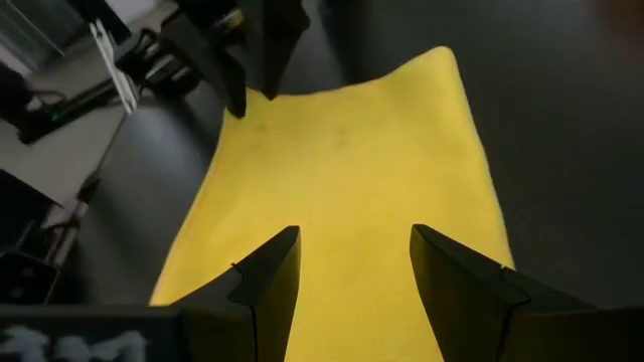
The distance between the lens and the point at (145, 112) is 45.1 cm.
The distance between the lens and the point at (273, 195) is 23.8 cm.
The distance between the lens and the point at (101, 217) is 31.3 cm.
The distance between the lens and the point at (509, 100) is 21.0 cm.
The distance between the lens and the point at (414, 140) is 21.9 cm.
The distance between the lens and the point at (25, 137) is 58.6 cm.
